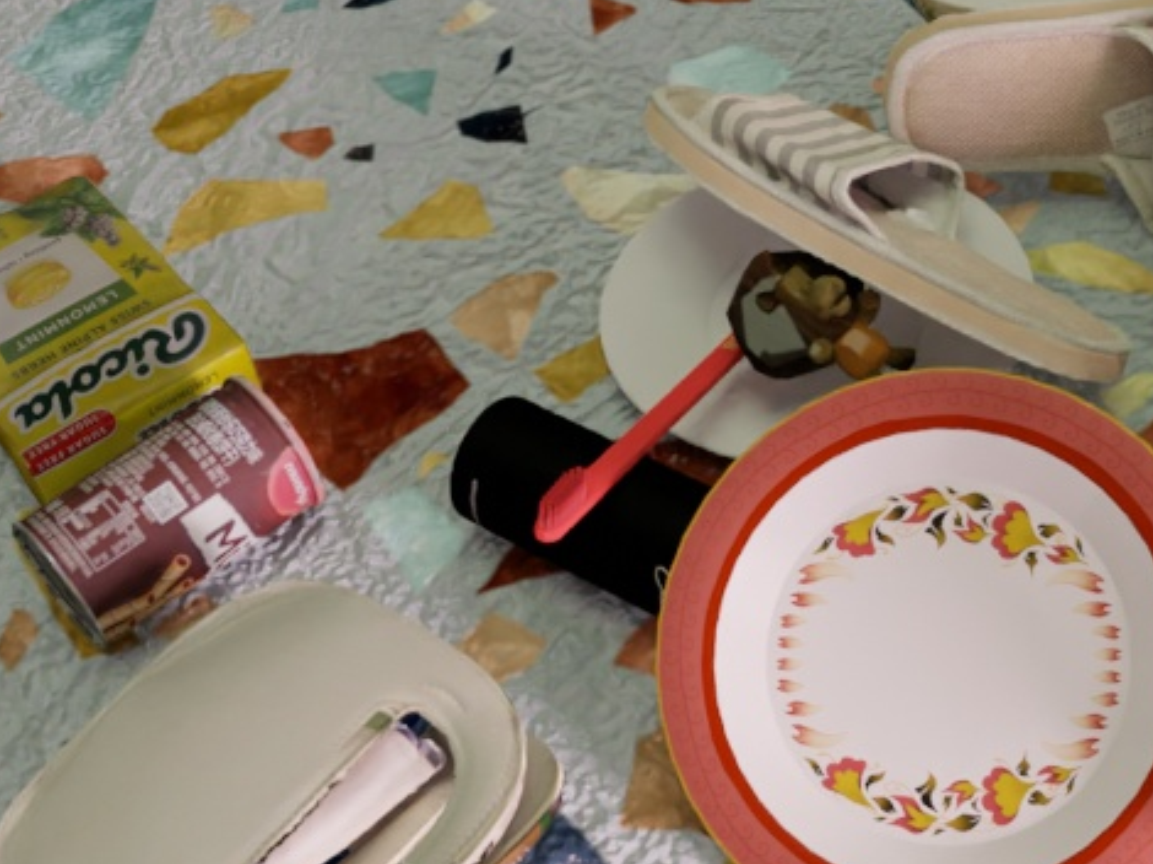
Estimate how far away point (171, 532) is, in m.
0.97
